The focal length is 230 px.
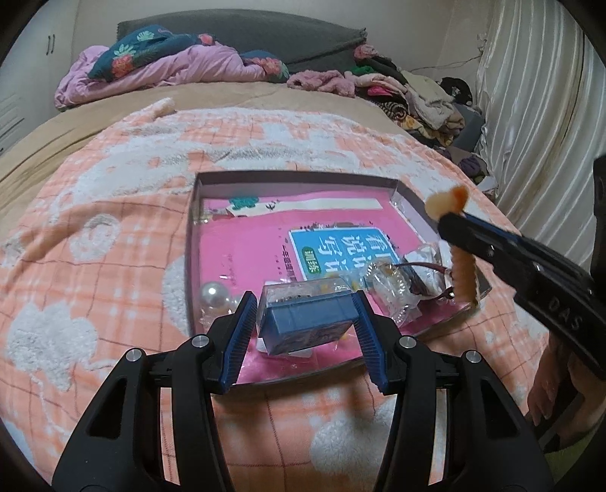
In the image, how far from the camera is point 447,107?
132.8cm

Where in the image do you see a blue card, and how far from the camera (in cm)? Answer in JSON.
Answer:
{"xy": [341, 250], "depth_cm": 24.6}

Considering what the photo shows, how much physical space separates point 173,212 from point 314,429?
0.249 m

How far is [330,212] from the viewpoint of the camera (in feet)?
0.972

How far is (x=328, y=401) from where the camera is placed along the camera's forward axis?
0.455ft

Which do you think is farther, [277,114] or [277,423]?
[277,114]

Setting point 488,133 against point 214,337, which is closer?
point 214,337

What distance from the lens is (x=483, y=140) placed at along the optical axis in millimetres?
1334

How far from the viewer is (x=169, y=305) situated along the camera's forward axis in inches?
6.46

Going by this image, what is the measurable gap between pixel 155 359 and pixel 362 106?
132.2cm

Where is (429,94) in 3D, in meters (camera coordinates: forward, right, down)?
(1.301, 0.952, -1.101)

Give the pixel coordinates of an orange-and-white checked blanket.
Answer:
(95,265)

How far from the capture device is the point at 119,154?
31.0 centimetres

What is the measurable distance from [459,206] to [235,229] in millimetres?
206

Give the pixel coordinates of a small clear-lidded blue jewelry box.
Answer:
(305, 324)

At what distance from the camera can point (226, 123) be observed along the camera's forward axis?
1.568 ft

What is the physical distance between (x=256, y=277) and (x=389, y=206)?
247mm

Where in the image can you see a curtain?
[538, 114]

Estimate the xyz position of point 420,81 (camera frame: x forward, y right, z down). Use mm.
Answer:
(1387, 959, -1299)

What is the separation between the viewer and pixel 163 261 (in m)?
0.190

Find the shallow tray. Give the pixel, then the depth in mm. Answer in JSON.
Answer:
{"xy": [288, 176], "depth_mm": 290}

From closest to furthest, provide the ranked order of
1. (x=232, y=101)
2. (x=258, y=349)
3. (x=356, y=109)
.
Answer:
(x=258, y=349) < (x=232, y=101) < (x=356, y=109)
